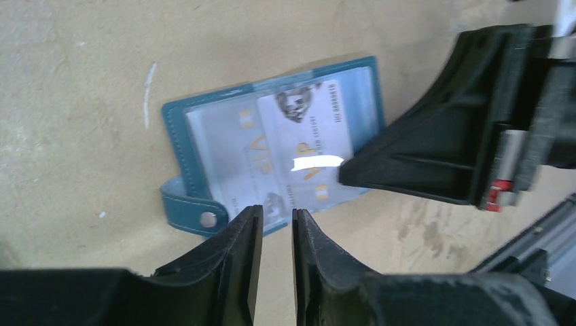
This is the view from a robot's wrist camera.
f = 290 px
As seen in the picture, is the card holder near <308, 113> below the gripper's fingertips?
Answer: No.
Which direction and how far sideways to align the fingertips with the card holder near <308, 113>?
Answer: Right 1.9 centimetres.
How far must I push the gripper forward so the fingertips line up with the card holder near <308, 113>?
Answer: 7.9 centimetres.
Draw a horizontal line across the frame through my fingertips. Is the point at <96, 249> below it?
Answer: Yes.
